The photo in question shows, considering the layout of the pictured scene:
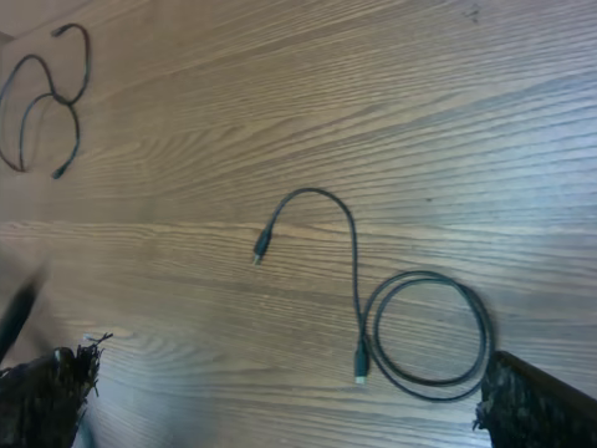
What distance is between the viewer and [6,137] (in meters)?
0.820

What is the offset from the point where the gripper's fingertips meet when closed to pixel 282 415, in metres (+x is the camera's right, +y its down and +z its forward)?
(-0.015, 0.182, 0.361)

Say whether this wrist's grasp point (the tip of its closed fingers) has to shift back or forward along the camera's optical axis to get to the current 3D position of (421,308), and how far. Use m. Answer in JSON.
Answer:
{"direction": "forward", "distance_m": 0.282}

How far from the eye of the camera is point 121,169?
0.615 m

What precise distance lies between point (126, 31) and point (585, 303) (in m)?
0.676

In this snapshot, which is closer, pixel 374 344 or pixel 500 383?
pixel 500 383

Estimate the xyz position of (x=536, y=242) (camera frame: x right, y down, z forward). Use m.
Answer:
(0.193, 0.015, 0.330)

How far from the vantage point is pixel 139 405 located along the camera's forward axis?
1.923ft

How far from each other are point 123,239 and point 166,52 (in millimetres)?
282

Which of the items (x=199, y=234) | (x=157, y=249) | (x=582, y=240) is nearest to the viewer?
(x=582, y=240)

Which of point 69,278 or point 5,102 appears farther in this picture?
point 5,102

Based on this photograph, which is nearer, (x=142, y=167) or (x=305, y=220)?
(x=305, y=220)

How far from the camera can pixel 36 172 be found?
75.1cm

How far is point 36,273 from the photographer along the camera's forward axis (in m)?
0.746

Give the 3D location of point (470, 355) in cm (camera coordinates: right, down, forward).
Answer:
(15.0, 11.5, 35.5)

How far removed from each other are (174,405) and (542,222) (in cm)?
49.5

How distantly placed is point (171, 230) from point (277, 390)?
254 mm

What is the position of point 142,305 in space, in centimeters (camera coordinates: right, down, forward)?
(-22.9, 11.9, 58.5)

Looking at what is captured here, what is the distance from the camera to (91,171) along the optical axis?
657mm

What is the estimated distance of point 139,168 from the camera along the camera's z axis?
23.29 inches

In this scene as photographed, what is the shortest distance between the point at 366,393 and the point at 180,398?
0.899 ft

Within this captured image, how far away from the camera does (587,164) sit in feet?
1.025

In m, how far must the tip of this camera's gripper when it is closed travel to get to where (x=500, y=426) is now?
0.049

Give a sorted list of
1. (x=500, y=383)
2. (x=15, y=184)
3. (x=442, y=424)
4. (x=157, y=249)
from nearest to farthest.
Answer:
(x=500, y=383) < (x=442, y=424) < (x=157, y=249) < (x=15, y=184)

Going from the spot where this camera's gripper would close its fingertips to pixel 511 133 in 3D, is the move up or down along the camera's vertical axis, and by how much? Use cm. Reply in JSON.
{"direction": "up", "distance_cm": 11.0}

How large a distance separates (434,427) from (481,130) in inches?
10.63

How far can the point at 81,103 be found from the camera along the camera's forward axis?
675mm
